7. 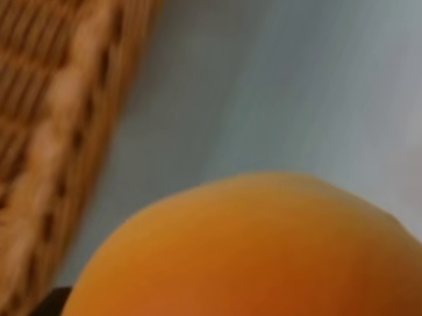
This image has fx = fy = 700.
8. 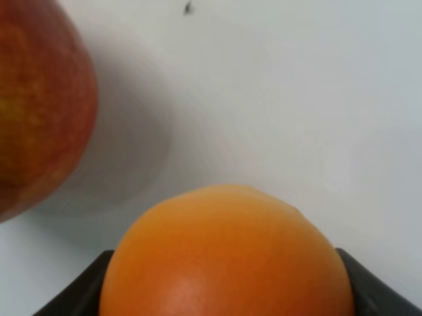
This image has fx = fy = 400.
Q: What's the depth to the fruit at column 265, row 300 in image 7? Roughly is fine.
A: 8 cm.
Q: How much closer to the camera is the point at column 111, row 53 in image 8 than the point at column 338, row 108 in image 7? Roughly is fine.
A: 11 cm.
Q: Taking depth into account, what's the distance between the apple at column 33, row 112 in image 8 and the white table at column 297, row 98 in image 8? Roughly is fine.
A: 10 cm.
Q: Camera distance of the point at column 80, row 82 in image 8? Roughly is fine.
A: 12 cm.
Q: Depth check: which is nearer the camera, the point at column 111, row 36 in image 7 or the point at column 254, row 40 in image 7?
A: The point at column 111, row 36 in image 7.
